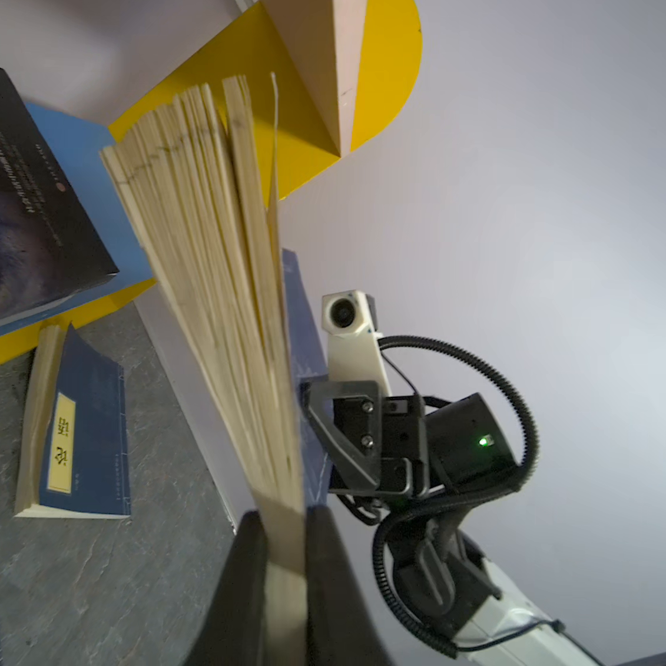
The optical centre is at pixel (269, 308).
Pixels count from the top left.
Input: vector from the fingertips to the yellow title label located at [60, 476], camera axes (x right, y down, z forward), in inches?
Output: -8.4, 4.1, 11.6
